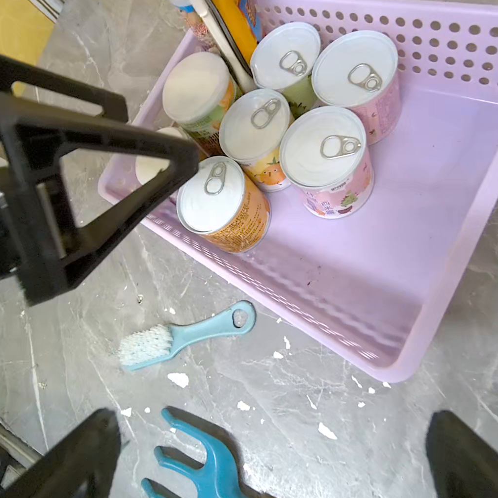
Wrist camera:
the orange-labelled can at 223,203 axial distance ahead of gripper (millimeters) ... 226
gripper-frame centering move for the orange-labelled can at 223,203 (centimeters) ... left: 4.0 and down: 2.2
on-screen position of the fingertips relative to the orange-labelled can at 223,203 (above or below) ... below
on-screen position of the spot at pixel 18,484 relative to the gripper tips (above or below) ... below
